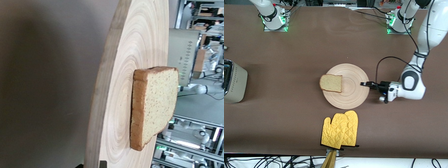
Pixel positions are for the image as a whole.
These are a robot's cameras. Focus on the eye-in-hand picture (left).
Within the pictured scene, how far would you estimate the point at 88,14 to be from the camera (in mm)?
313

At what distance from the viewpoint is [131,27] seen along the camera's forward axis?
176mm

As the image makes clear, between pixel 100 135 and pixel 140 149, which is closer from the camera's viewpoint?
pixel 100 135

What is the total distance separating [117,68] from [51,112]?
0.141 metres

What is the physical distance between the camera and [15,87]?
19.9 centimetres

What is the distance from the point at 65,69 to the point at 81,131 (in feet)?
0.457

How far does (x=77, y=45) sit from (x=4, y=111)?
149mm

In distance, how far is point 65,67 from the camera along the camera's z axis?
27.7 cm

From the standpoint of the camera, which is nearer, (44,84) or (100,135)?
(100,135)

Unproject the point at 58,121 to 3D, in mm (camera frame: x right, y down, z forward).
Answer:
(-81, 57, 284)

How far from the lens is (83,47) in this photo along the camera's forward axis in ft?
1.038

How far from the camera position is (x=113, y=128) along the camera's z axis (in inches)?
7.17

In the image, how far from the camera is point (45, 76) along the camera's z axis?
24.2 cm

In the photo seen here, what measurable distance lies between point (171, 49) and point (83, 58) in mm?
618

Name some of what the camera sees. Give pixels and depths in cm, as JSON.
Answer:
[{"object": "bread", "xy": [152, 104], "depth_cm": 22.7}, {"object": "plate", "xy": [115, 122], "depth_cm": 18.4}]

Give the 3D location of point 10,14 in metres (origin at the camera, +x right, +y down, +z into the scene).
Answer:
(-0.097, -0.066, 0.182)

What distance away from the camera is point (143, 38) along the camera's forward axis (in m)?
0.210

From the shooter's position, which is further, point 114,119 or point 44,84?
point 44,84
